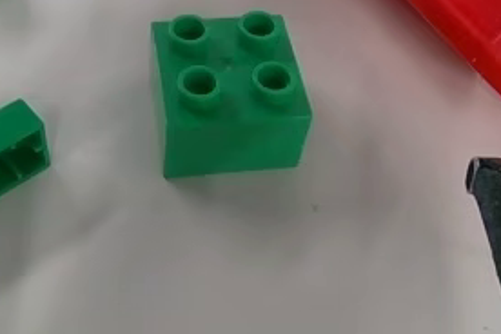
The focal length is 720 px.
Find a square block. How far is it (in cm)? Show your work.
Location: (233, 89)
Edge pixels: (226, 18), (240, 172)
Span in the image = √((240 - 226)² + (172 - 18)²) = 155 px
True span ≈ 3.5 cm
Distance = focal length × true span / span in the image = 720 × 3.5 / 155 = 16.3 cm
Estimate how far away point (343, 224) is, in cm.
15.6
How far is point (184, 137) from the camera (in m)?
0.15
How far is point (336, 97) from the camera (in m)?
0.18
